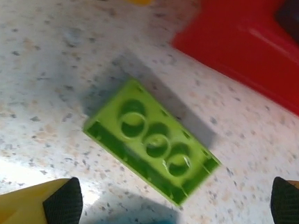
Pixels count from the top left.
Please give the horizontal and the vertical move that line up the jaws with the red container at [284, 67].
Answer: right 4.1 centimeters; up 3.5 centimeters
Measure the sideways offset of the upside-down lime green lego at [153, 140] from the jaws.
Answer: left 1.1 centimeters
The upside-down lime green lego at [153, 140] — how far ahead of the fingertips along the approach axis?
Answer: 3.8 centimeters
How far forward must the end effector still travel before its fingertips draw even with the red container at [284, 67]?
Answer: 3.0 centimeters
